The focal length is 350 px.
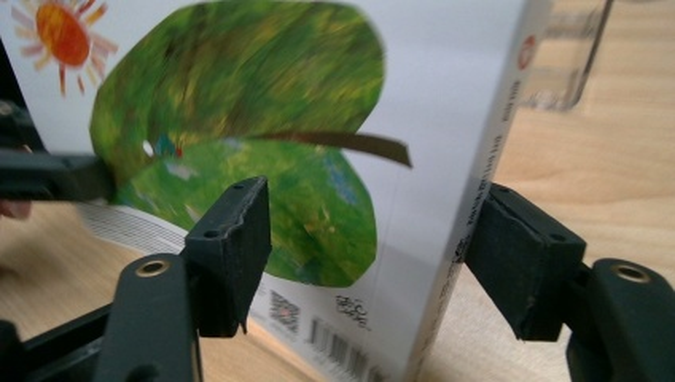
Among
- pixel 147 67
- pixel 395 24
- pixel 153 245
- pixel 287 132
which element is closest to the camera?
pixel 395 24

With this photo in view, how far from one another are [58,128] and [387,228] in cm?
16.5

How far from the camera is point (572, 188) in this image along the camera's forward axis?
0.172 meters

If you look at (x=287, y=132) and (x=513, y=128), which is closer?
(x=287, y=132)

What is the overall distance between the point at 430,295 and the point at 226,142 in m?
0.070

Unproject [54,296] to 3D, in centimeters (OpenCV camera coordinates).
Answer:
(-16.3, 6.2, 19.9)

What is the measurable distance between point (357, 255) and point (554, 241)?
44mm

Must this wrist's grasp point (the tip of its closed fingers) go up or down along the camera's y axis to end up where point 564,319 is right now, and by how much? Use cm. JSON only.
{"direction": "down", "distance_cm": 2.0}

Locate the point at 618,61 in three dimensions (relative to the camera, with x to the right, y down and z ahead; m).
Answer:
(0.193, -0.089, 0.235)

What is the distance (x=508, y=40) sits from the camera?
6.5 centimetres

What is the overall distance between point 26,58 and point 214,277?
6.06 inches

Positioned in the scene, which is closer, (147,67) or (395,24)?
(395,24)

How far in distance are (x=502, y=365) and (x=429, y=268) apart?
0.075m

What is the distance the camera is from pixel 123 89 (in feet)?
0.406

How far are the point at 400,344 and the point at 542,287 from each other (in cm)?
4.0

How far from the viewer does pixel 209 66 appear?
0.095m

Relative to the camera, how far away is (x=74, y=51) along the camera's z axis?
12.7 cm

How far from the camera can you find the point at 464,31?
0.061 meters

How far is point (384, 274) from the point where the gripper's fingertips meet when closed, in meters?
0.029

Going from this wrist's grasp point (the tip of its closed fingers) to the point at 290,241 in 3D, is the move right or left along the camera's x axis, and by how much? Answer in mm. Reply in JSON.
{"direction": "left", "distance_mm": 22}

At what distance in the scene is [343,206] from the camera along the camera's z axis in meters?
0.087

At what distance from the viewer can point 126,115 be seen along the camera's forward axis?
0.458 ft

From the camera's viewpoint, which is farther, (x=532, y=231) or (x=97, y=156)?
(x=97, y=156)

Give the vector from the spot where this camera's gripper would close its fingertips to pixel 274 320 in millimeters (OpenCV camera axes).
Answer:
(-33, 44, 22)

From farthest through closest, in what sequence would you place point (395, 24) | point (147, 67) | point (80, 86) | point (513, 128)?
point (513, 128) → point (80, 86) → point (147, 67) → point (395, 24)

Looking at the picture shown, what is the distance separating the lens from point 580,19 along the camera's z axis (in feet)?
0.937

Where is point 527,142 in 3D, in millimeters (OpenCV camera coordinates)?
(111, -28, 201)
